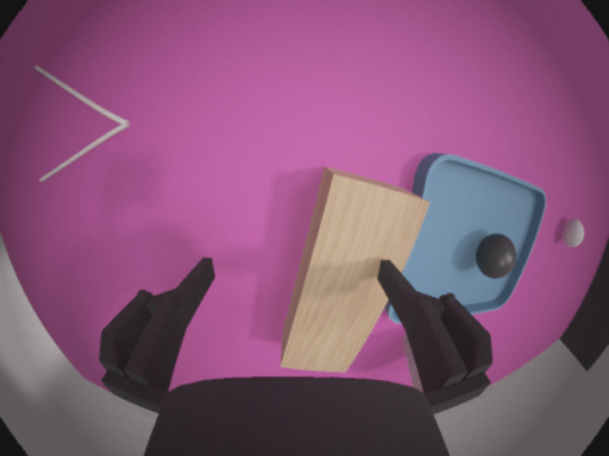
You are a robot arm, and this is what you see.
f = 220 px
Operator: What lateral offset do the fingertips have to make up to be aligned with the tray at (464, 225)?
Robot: right 149 mm
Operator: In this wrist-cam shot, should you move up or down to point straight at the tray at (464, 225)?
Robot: up
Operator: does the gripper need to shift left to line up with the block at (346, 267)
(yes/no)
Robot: no
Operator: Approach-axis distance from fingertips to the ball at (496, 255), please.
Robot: 10 mm
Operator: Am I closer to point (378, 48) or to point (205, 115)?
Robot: point (205, 115)
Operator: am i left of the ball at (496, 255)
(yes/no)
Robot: yes
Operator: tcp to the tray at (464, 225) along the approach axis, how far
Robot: 43 mm
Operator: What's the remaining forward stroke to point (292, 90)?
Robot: 45 mm
